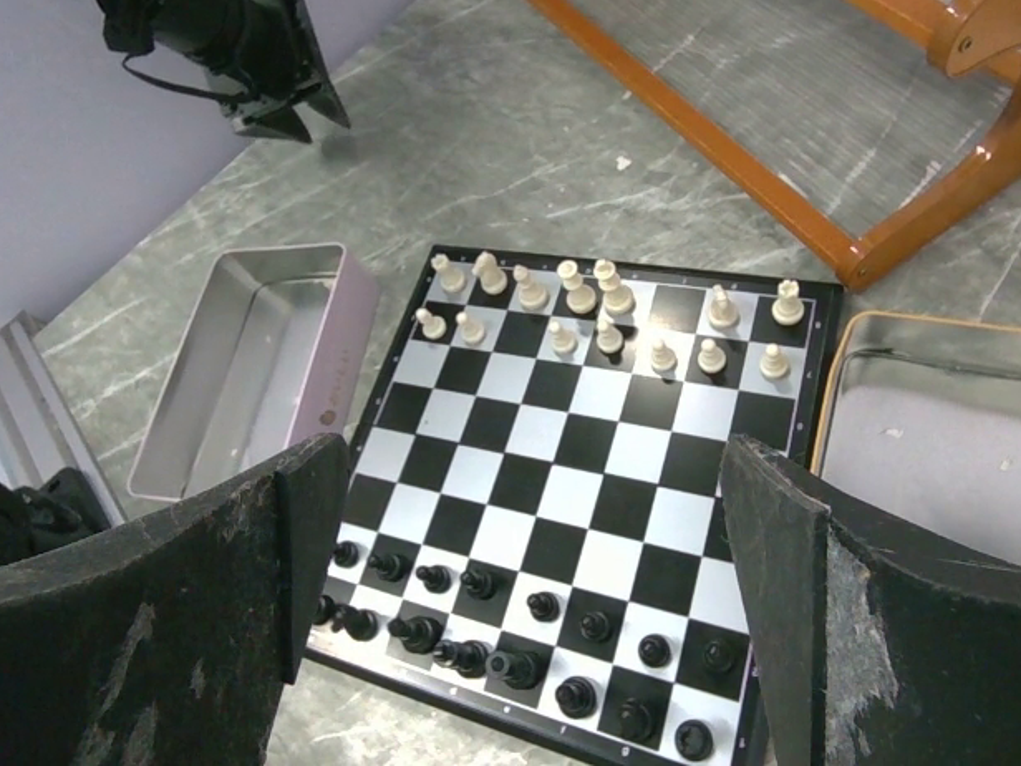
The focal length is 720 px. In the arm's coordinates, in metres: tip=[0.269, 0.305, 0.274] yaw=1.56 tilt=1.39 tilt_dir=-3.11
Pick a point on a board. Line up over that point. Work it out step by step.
Board: at (534, 451)
Spot straight below the gripper: (681, 638)
Gap right in the image ≈ -0.077 m
Gap up in the image ≈ 0.108 m
Image right, in the arm's axes = (cos(yaw), sin(yaw)) = (cos(1.56), sin(1.56)) = (0.011, 1.000)
Image up, in the arm's axes = (-sin(yaw), cos(yaw)) = (-1.000, 0.011)
Move = gap right * image right + gap up * image up = -0.077 * (0.011, 1.000) + 0.108 * (-1.000, 0.011) = (-0.109, -0.076) m
New position = tip + move = (0.269, 0.305) + (-0.109, -0.076) = (0.160, 0.229) m
Distance to move = sqrt((-0.109)^2 + (-0.076)^2) = 0.133 m
Lined up to begin with (within 0.02 m)? 0.133 >= 0.02, so no
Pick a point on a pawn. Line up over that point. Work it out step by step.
Pawn: at (431, 325)
Spot straight below the gripper: (681, 638)
Gap right in the image ≈ -0.149 m
Gap up in the image ≈ 0.204 m
Image right, in the arm's axes = (cos(yaw), sin(yaw)) = (cos(1.56), sin(1.56)) = (0.011, 1.000)
Image up, in the arm's axes = (-sin(yaw), cos(yaw)) = (-1.000, 0.011)
Move = gap right * image right + gap up * image up = -0.149 * (0.011, 1.000) + 0.204 * (-1.000, 0.011) = (-0.206, -0.147) m
New position = tip + move = (0.269, 0.305) + (-0.206, -0.147) = (0.063, 0.158) m
Distance to move = sqrt((-0.206)^2 + (-0.147)^2) = 0.253 m
Lined up to begin with (within 0.02 m)? 0.253 >= 0.02, so no
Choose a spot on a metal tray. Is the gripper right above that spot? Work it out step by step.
Metal tray: at (261, 380)
Spot straight below the gripper: (681, 638)
Gap right in the image ≈ -0.295 m
Gap up in the image ≈ 0.194 m
Image right, in the arm's axes = (cos(yaw), sin(yaw)) = (cos(1.56), sin(1.56)) = (0.011, 1.000)
Image up, in the arm's axes = (-sin(yaw), cos(yaw)) = (-1.000, 0.011)
Move = gap right * image right + gap up * image up = -0.295 * (0.011, 1.000) + 0.194 * (-1.000, 0.011) = (-0.197, -0.293) m
New position = tip + move = (0.269, 0.305) + (-0.197, -0.293) = (0.072, 0.012) m
Distance to move = sqrt((-0.197)^2 + (-0.293)^2) = 0.353 m
Lined up (within 0.02 m)? 0.353 >= 0.02, so no
